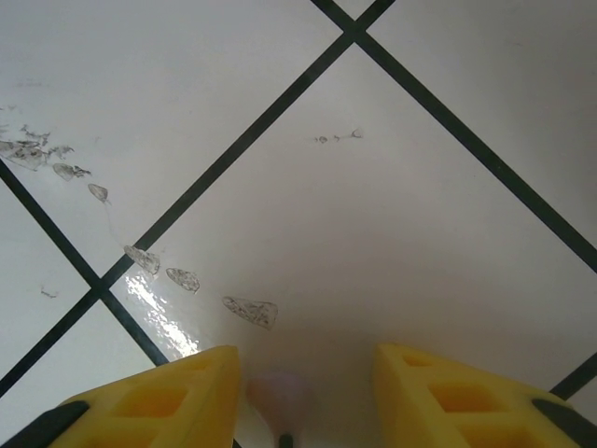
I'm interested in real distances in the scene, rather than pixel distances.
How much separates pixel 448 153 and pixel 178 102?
0.243 feet

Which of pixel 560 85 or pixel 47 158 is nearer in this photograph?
pixel 560 85

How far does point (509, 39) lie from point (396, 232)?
55mm

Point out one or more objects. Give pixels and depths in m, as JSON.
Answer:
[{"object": "pale lilac earbud", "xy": [278, 395], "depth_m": 0.097}, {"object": "tile", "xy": [250, 311], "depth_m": 0.099}]

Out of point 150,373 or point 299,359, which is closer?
point 150,373

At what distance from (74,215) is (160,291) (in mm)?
35

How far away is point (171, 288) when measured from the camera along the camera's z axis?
4.03 inches

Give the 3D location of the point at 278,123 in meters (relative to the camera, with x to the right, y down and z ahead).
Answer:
(-0.005, -0.028, 0.099)

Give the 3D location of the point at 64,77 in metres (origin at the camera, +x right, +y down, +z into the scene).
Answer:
(-0.070, -0.045, 0.109)

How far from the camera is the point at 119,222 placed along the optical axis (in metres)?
0.105

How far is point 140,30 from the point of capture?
10.5 cm

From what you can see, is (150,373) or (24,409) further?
(24,409)

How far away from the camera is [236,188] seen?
0.329 feet

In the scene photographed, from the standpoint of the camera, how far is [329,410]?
0.313 ft

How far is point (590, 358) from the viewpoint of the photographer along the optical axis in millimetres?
87

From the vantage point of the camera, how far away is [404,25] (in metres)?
0.095

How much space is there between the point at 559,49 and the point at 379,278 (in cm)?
7.1

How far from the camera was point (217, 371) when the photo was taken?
7.6 cm
